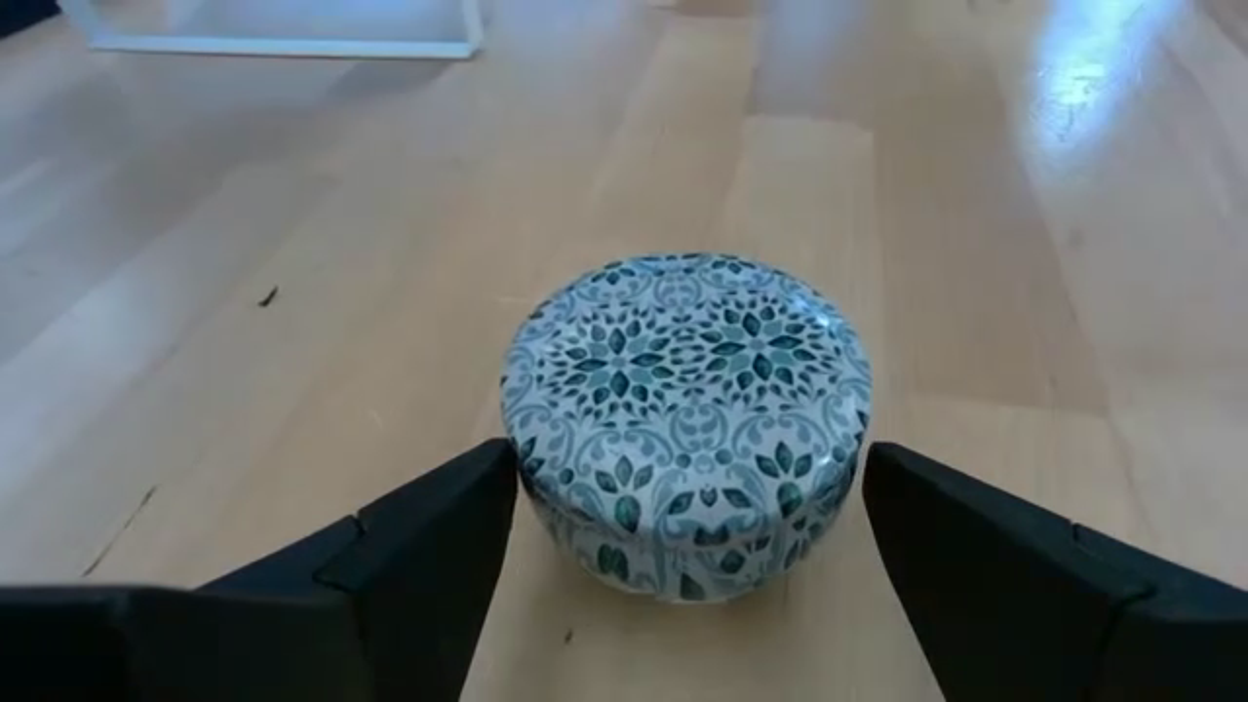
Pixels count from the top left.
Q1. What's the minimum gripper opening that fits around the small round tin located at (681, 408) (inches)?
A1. ~2.2 inches.

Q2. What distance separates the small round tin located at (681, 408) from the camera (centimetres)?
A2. ~9.7 centimetres.

